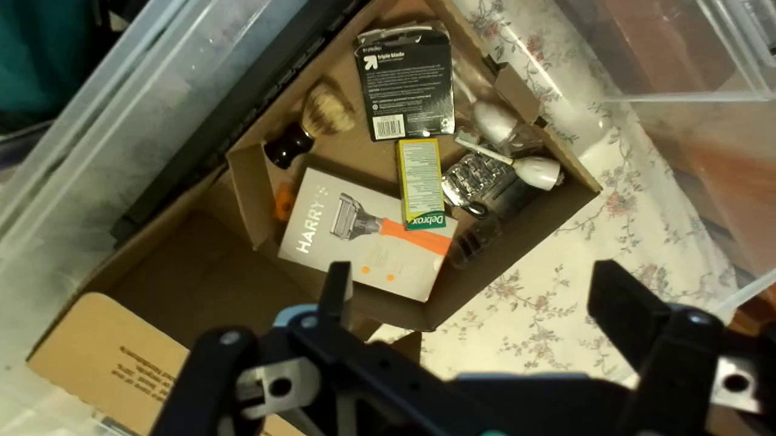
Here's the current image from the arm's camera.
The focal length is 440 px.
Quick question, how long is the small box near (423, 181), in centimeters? 10.3 centimeters
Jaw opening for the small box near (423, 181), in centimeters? 4.6 centimeters
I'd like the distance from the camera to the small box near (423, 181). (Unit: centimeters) 50.1 centimeters
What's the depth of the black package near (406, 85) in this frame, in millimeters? 476 millimeters
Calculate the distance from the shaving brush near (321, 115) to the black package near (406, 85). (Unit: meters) 0.097 meters
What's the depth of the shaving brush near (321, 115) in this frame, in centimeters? 47.6 centimeters
